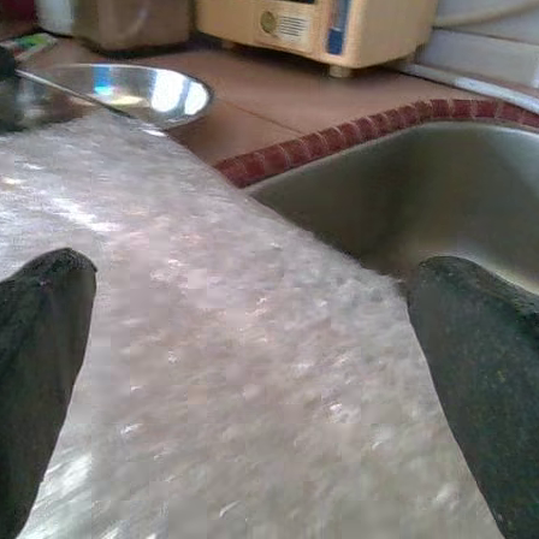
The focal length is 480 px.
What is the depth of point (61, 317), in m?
0.083
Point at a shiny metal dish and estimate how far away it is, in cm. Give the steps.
Position in the image: (497, 196)
Opposite edges: (419, 261), (460, 123)
Size in pixels = sqrt((460 - 419)^2 + (261 - 123)^2) = 144 px
True size: about 12.9 cm
Depth = focal length * true size / size in pixels = 480 * 12.9 / 144 = 43.0 cm
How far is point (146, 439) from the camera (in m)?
0.116
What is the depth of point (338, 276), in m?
0.164
